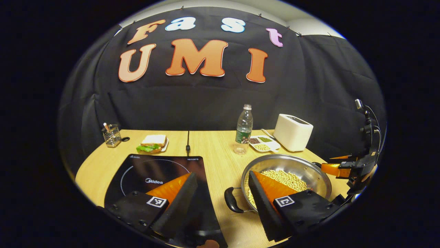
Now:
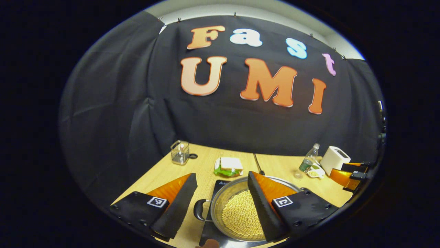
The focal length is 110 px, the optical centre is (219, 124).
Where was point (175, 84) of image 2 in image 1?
[115, 77]
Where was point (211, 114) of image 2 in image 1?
[143, 97]
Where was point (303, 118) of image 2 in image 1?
[242, 88]
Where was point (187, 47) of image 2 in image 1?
[128, 42]
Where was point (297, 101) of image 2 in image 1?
[230, 70]
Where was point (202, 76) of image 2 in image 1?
[135, 63]
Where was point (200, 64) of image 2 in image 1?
[134, 54]
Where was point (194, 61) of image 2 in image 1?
[129, 53]
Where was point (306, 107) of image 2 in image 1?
[243, 76]
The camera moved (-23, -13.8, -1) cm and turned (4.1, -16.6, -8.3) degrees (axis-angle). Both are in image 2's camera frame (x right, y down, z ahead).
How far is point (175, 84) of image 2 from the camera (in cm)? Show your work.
Same point in image 1: (115, 77)
Lens distortion: too large to triangulate
Depth ≈ 66.4 cm
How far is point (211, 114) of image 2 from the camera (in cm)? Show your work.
Same point in image 1: (143, 97)
Lens distortion: too large to triangulate
Depth ≈ 71.1 cm
